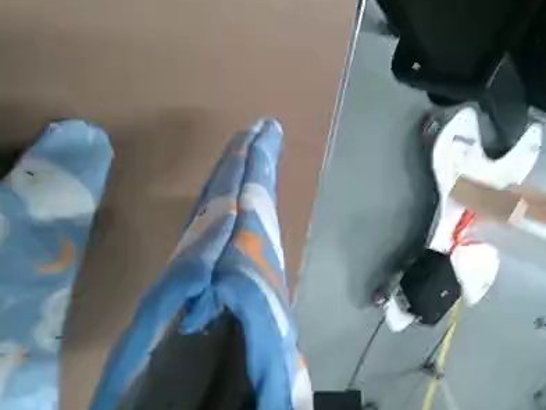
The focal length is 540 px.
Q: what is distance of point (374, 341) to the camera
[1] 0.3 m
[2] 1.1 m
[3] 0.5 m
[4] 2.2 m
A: 4
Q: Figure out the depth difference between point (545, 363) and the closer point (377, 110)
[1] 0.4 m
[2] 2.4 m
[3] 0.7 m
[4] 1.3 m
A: 2
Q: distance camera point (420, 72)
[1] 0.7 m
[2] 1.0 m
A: 2
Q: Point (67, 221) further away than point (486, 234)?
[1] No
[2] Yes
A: 1
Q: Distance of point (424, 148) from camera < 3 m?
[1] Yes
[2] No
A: 1
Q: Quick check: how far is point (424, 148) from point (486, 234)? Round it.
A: 0.4 m
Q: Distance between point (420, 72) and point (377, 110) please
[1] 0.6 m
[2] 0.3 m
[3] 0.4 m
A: 1
